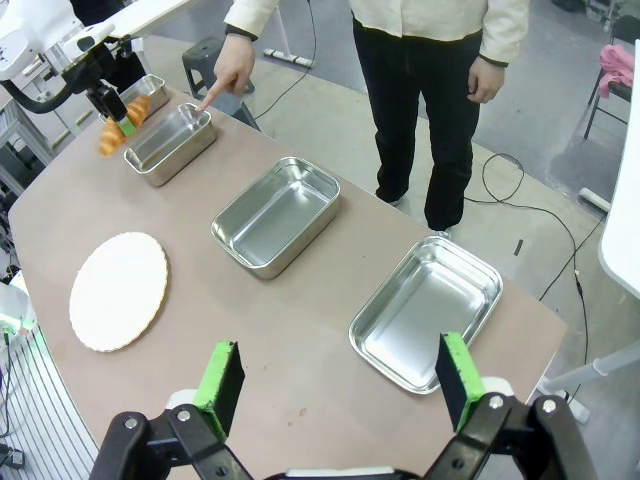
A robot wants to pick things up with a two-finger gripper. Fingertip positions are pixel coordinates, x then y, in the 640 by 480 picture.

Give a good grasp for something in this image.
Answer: [[230, 276], [254, 251]]

